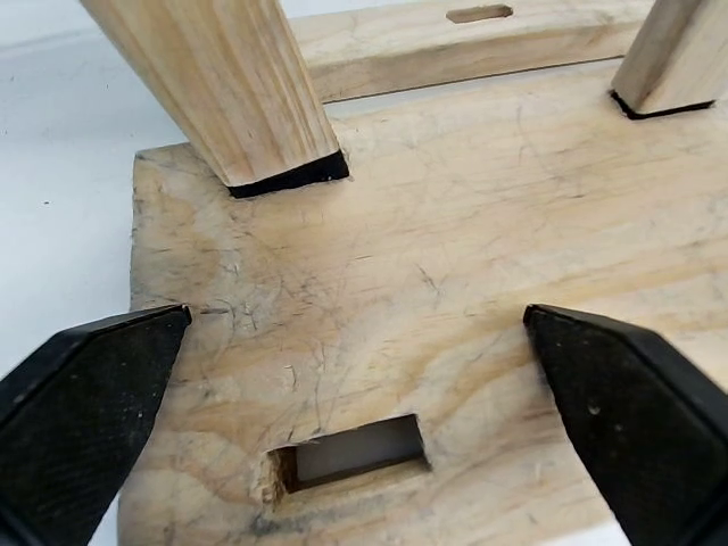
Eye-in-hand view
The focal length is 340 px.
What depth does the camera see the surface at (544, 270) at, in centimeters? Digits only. 10.1
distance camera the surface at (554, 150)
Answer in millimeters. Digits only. 121
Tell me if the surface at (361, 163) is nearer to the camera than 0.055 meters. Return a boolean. false
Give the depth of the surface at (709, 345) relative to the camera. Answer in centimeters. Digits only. 9.1
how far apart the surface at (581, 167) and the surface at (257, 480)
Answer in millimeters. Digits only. 135
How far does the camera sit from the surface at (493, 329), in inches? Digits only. 3.7
